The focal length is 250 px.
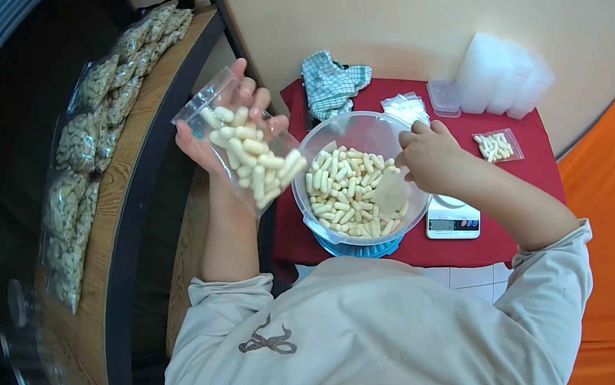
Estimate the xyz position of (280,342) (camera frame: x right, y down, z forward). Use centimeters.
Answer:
(-2.8, 15.1, 22.1)

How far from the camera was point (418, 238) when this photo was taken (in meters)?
0.493

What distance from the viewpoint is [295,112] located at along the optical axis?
646mm

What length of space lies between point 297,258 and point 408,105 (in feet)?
1.483

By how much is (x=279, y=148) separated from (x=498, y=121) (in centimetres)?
65.9

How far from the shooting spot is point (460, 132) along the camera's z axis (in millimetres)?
555

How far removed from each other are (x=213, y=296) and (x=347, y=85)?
0.545 meters

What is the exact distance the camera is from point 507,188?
21.4 cm

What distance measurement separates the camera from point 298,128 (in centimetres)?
62.2

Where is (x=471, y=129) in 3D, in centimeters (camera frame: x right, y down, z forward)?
(43.6, -15.9, 55.2)

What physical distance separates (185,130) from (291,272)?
461mm

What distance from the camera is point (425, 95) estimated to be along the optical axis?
599 millimetres

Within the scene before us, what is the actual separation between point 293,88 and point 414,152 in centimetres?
48.7

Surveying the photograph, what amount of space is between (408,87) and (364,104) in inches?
6.10

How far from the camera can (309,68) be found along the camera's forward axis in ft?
2.026

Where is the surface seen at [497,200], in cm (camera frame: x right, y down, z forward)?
(20.9, 1.4, 22.1)

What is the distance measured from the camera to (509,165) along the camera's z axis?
50.0cm

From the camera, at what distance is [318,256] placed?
0.523m
